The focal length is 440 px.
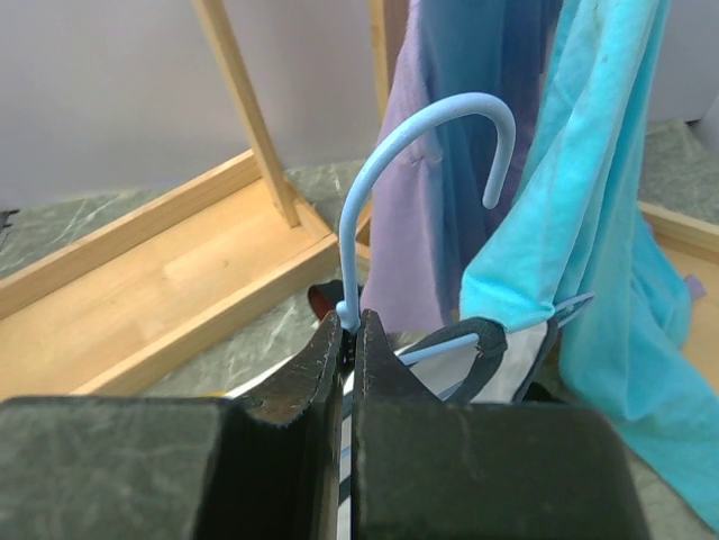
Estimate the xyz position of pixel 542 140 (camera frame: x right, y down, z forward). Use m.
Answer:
(0.094, -0.068, 0.236)

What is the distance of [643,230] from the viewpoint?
20.37 inches

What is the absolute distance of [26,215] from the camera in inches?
28.73

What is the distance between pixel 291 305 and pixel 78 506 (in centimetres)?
55.7

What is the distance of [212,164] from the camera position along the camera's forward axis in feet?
2.350

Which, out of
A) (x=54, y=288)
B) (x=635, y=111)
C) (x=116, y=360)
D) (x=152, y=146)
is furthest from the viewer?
(x=152, y=146)

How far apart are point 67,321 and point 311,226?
355 mm

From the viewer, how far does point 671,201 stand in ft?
2.006

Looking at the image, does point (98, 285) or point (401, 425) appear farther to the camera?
point (98, 285)

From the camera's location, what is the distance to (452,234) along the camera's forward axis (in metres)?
0.281

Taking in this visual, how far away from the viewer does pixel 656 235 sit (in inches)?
21.84

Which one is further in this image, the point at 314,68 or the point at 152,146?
the point at 152,146

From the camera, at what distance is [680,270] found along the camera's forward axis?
21.20 inches

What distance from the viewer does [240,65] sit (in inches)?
17.27

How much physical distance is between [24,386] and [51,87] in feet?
1.303

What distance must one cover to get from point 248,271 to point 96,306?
0.709ft

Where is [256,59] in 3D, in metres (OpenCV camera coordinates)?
(-0.148, -0.276, 0.582)

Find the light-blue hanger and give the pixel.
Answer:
(418, 126)
